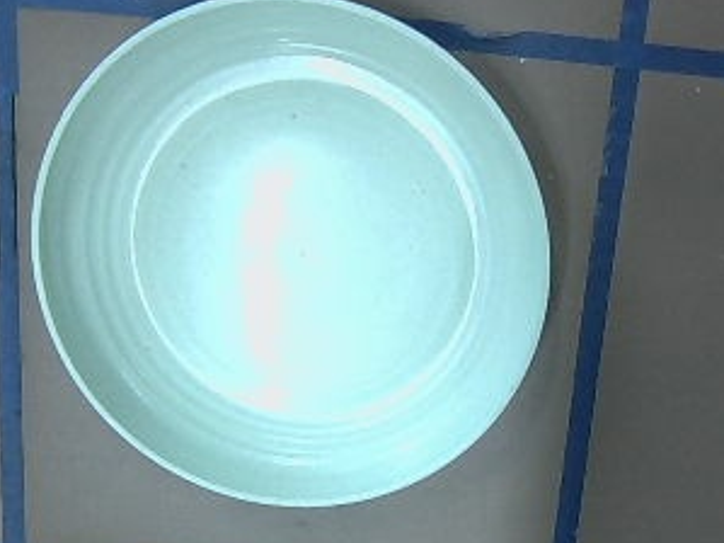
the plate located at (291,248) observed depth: 45.2 cm
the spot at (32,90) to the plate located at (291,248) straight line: 11.4 cm
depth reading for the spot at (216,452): 46.0 cm
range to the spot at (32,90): 46.0 cm
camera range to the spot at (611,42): 42.7 cm
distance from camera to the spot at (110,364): 45.9 cm
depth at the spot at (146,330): 46.4 cm
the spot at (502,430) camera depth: 46.5 cm
